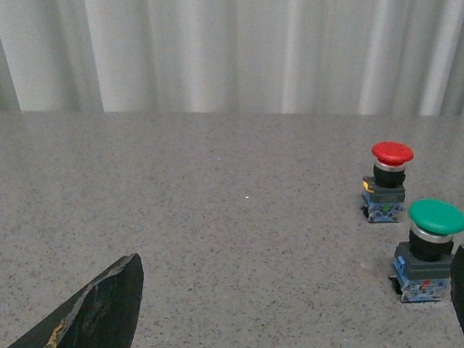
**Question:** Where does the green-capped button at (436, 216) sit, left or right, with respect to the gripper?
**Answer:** right

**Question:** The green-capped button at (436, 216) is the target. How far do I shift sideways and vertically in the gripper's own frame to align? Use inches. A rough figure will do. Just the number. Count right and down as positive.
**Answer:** [5, 3]

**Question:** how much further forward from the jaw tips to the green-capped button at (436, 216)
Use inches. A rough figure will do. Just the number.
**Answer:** 5

